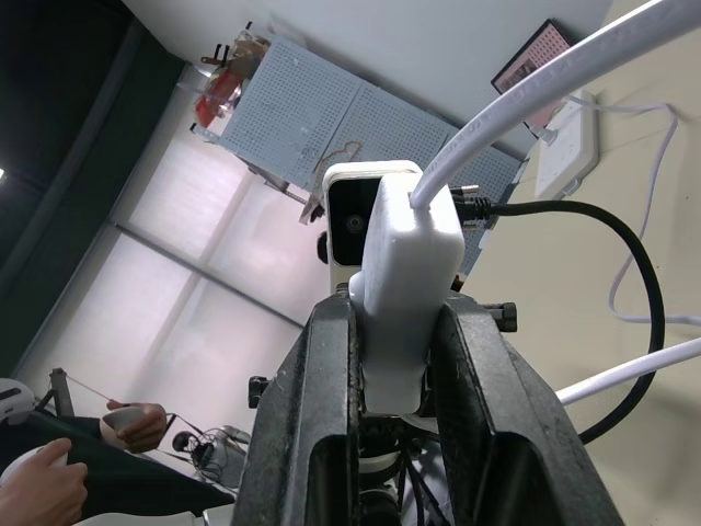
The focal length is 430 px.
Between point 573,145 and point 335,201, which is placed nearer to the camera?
point 335,201

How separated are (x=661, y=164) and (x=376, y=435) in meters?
0.344

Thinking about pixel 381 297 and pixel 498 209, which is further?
pixel 498 209

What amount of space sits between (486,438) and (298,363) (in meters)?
0.031

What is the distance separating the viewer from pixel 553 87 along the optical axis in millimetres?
61

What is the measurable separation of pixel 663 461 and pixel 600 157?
376 millimetres

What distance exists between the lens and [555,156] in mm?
585

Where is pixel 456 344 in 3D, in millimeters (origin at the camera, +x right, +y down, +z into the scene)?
(18, 14, 72)

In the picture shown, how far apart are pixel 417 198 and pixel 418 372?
39 millimetres

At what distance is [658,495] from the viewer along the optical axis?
231 millimetres

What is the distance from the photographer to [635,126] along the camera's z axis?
45.2cm

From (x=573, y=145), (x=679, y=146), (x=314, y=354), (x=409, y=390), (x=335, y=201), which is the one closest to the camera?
(x=314, y=354)

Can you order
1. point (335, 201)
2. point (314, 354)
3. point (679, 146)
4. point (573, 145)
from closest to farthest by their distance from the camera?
point (314, 354) < point (335, 201) < point (679, 146) < point (573, 145)

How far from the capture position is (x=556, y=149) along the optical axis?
0.590 meters

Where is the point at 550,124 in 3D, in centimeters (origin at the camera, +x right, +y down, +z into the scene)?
(31.3, -21.2, 65.6)

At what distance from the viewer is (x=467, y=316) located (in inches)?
2.91

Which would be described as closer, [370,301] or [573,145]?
[370,301]

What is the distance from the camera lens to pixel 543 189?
1.893 feet

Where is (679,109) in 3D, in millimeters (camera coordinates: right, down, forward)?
(307, -142, 393)

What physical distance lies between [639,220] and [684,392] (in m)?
0.183

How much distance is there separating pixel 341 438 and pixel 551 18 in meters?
1.163

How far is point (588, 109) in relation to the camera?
56.1cm

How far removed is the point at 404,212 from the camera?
0.078 m
